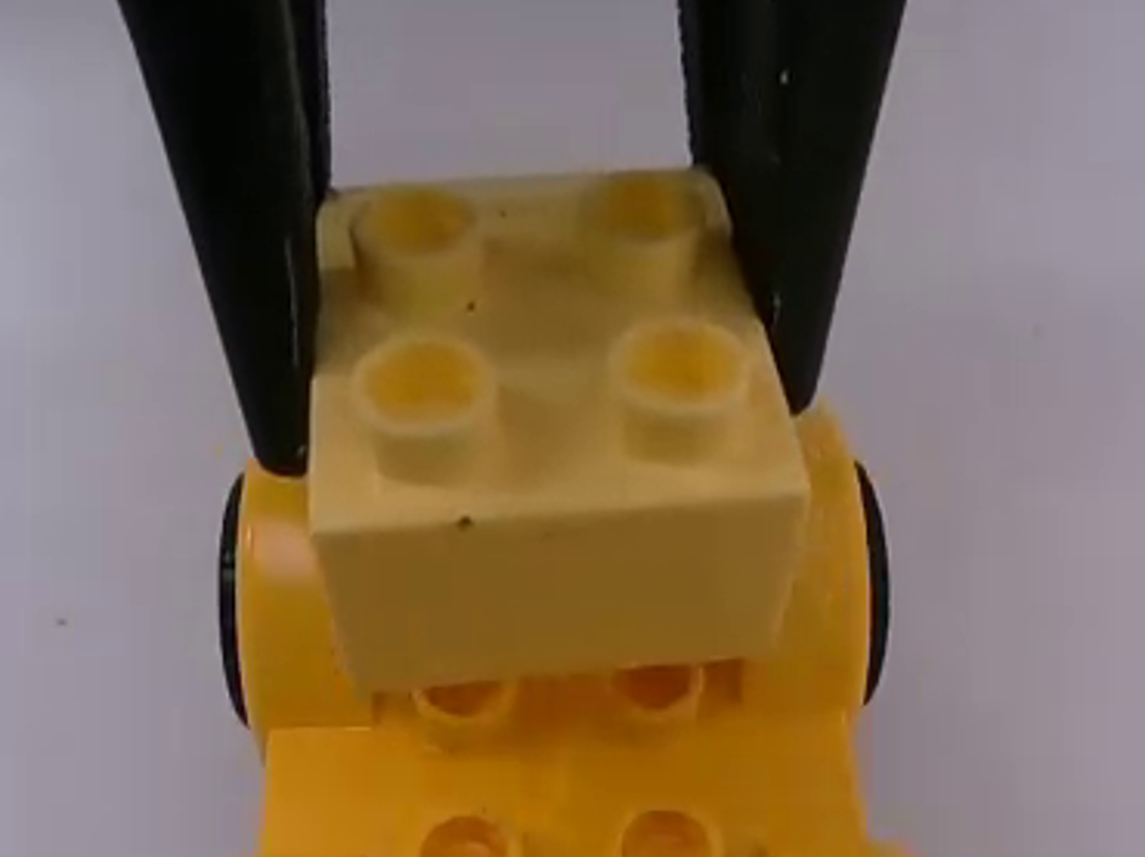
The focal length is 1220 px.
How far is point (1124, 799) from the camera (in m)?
0.121
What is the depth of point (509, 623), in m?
0.087
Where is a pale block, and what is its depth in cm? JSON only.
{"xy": [558, 453], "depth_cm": 8.3}
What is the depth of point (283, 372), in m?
0.086
